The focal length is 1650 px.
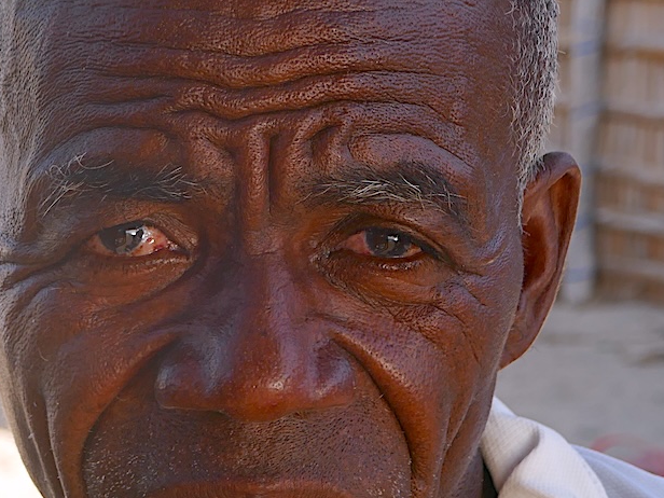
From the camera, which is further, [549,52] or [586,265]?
[586,265]

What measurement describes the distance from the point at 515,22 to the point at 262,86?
243mm

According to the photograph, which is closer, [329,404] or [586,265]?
[329,404]

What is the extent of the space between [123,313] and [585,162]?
6200 mm

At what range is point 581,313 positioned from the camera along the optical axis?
7.25m

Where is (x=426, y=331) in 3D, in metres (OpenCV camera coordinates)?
(0.08, 0.07, 1.33)

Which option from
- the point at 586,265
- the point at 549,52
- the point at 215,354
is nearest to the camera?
the point at 215,354

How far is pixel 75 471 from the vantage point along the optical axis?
1312 mm

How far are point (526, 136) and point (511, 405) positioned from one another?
170 inches

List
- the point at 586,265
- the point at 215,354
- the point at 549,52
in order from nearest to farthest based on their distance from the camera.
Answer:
the point at 215,354 < the point at 549,52 < the point at 586,265

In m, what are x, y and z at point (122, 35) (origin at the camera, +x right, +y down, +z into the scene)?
(-0.16, -0.17, 1.29)

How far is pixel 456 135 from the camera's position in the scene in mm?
1326

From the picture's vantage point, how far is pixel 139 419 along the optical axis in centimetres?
127

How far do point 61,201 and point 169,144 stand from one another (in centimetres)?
11

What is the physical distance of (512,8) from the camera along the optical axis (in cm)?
138

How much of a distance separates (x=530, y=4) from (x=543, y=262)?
9.2 inches

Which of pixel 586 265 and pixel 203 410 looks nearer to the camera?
pixel 203 410

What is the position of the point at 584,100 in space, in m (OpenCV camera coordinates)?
(1.11, -0.65, 7.30)

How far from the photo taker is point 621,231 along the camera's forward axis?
7.39m

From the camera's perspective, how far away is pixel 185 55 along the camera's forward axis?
128 centimetres

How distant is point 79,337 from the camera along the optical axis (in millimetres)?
1312

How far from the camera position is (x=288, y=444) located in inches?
48.2

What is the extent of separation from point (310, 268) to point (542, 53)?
320 millimetres
